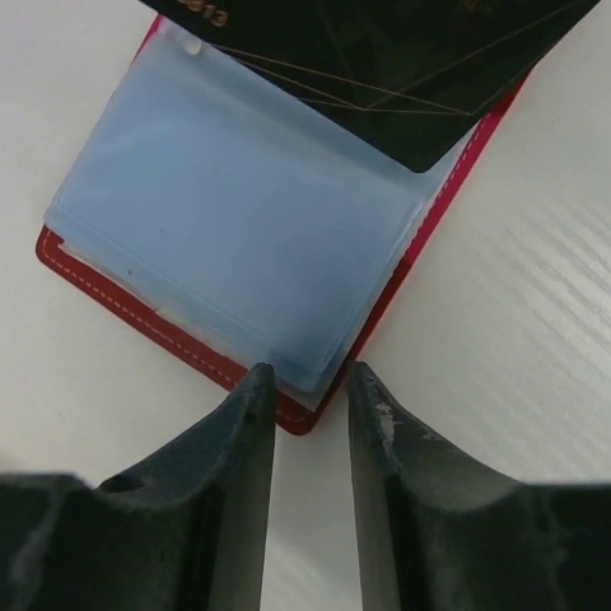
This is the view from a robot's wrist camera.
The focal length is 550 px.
From where this photo was taken, how far away is the black VIP card at (x=401, y=66)? Use meters. Digits only.
Answer: 0.106
Looking at the gripper, is the black VIP card at (x=401, y=66) off to its left or its right?
Answer: right
Along the tool's pointing axis, how far past the tip is the card holder at (x=232, y=222)? Use meters. Digits only.
Answer: 0.035
The card holder at (x=232, y=222) sideways from the fingers: how far? Use meters.
Answer: 0.022 to the left
